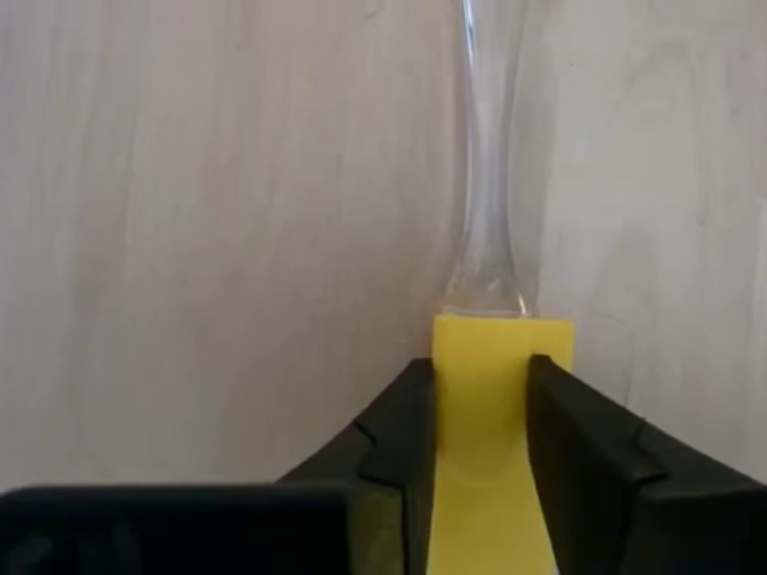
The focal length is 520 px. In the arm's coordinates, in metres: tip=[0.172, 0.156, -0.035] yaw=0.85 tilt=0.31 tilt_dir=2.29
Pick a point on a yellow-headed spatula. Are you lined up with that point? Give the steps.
Yellow-headed spatula: at (483, 345)
Where the gripper would land: (476, 377)
Offset right in the image ≈ -0.002 m
Offset up in the image ≈ 0.009 m
Image right, in the arm's axes = (cos(yaw), sin(yaw)) = (cos(0.85), sin(0.85)) = (0.660, 0.751)
Image up, in the arm's axes = (-sin(yaw), cos(yaw)) = (-0.751, 0.660)
Move = offset right × image right + offset up × image up = -0.002 × (0.660, 0.751) + 0.009 × (-0.751, 0.660) = (-0.008, 0.004) m
New position = tip + move = (0.172, 0.156) + (-0.008, 0.004) = (0.164, 0.160) m
Distance to move = √((-0.008)² + 0.004²) = 0.009 m
Lined up (within 0.02 m)? 0.009 < 0.02, so yes
